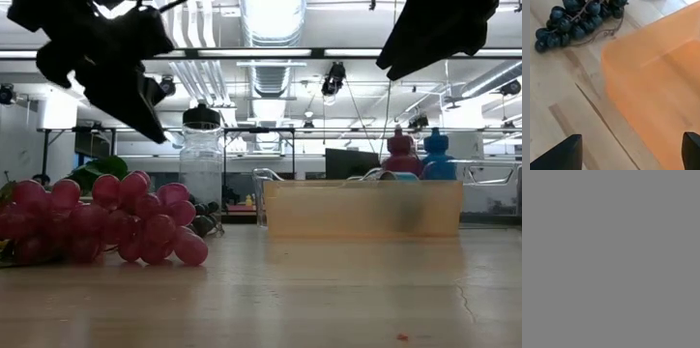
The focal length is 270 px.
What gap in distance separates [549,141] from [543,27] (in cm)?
17.0

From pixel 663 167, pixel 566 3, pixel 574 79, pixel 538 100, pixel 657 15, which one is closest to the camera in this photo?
pixel 663 167

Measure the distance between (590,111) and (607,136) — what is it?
0.036 metres

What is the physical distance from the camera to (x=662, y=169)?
280 mm

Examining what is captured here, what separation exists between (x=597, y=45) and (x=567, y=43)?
0.040 meters

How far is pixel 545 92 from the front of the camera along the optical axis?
319 mm

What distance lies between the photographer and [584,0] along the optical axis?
1.191ft

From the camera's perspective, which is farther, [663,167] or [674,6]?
[674,6]

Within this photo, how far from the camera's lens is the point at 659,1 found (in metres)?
0.430

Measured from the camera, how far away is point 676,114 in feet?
1.047

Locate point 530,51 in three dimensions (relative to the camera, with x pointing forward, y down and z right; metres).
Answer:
(0.351, -0.044, -0.111)

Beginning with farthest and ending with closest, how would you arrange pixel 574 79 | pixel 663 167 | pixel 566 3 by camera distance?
pixel 566 3
pixel 574 79
pixel 663 167

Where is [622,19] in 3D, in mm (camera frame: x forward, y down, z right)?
(396, -94, 10)

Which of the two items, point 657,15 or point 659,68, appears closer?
point 659,68

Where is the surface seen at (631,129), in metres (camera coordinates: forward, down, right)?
(0.302, 0.051, 0.018)

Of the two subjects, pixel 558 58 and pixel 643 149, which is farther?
pixel 558 58

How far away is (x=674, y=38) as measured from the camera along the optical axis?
1.179ft

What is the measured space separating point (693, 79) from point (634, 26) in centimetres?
11.6

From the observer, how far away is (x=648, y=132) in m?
0.300

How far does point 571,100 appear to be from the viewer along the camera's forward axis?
0.316m

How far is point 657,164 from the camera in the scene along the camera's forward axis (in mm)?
282

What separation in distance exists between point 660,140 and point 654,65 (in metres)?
0.106

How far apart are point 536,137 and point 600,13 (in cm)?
18.7
